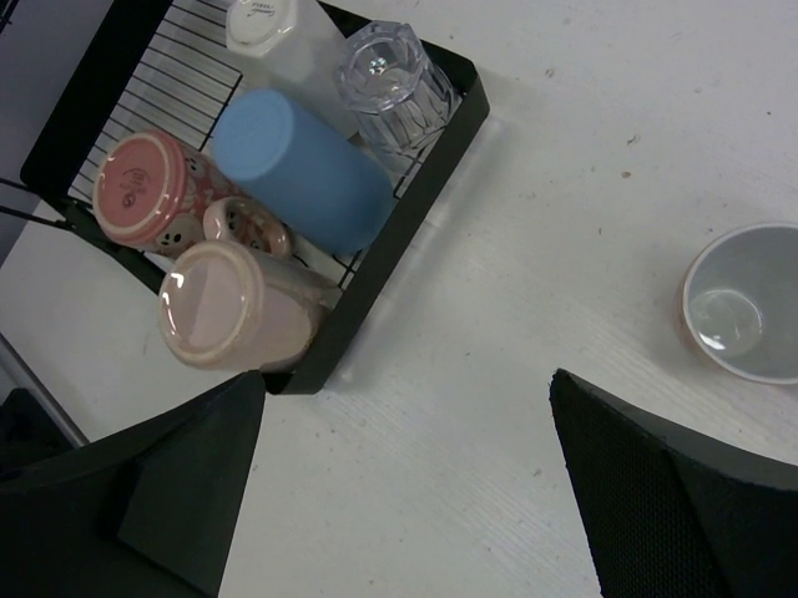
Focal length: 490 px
right shift needed to reach the mug @ x=742, y=303? True or false? -> true
From the jaws, how far left or right is the white cup @ x=268, y=25, in centimeters? Roughly is fine. Just the number. Use signs: + is right. -> -9
How far must I push the gripper forward so the fingertips line up with the mug @ x=742, y=303, in centimeters? Roughly is fine. Just the number. -> 13
would 10 cm of forward travel leave the gripper short of the white cup @ x=268, y=25
True or false? -> true
